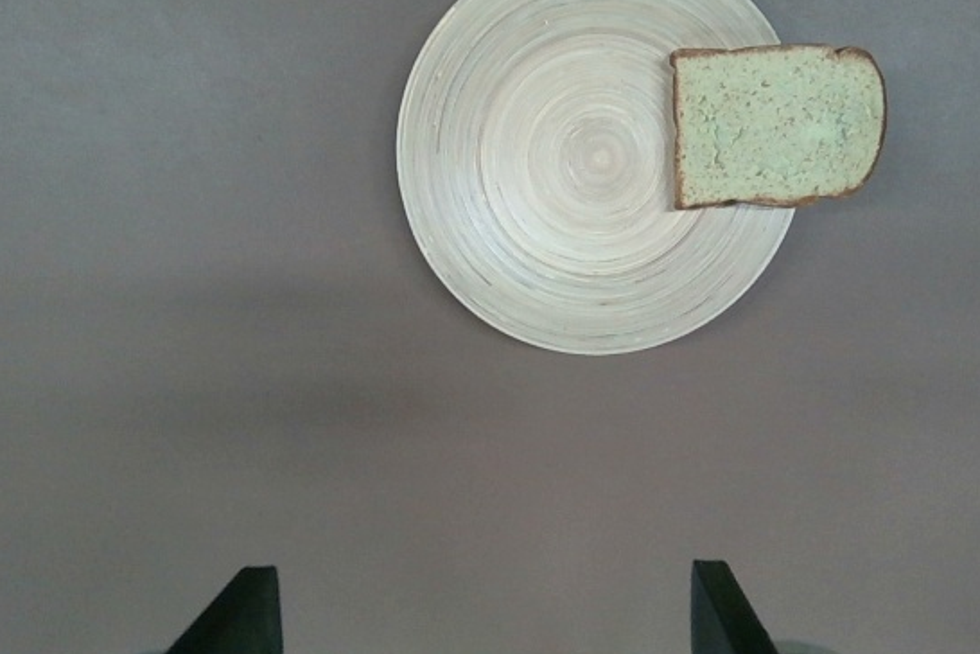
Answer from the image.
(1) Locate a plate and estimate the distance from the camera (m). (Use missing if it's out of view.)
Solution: (x=564, y=171), 0.55 meters
